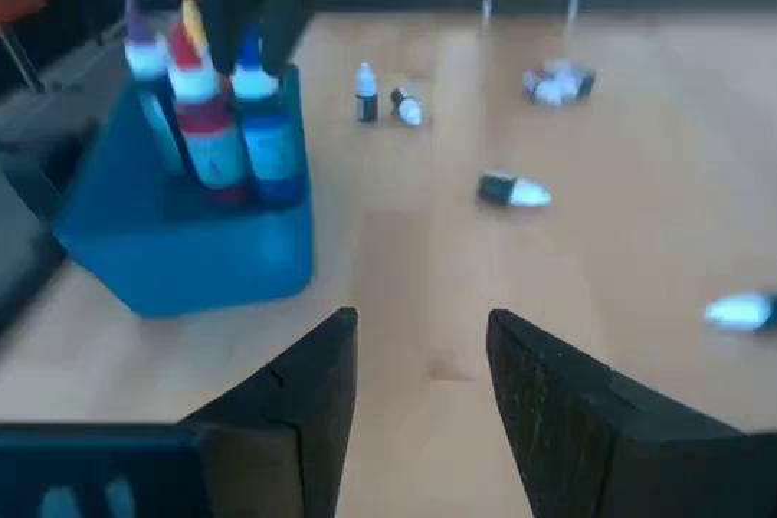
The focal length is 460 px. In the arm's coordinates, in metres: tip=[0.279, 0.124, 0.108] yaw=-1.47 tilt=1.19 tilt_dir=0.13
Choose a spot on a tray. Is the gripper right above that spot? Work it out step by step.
Tray: at (219, 230)
Where the gripper would land: (427, 507)
Offset right in the picture ~ -0.091 m
Offset up in the picture ~ 0.103 m
Picture right, in the arm's axes = (cos(yaw), sin(yaw)) = (cos(-1.47), sin(-1.47)) = (0.101, -0.995)
Picture up, in the arm's axes = (-sin(yaw), cos(yaw)) = (0.995, 0.101)
Move = offset right * picture right + offset up * picture up = -0.091 * (0.101, -0.995) + 0.103 * (0.995, 0.101) = (0.093, 0.101) m
Target = tip + move = (0.279, 0.124) + (0.093, 0.101) = (0.372, 0.225) m
Length of the move = sqrt(0.093**2 + 0.101**2) = 0.137 m
Lined up (within 0.02 m)? 0.137 >= 0.02, so no
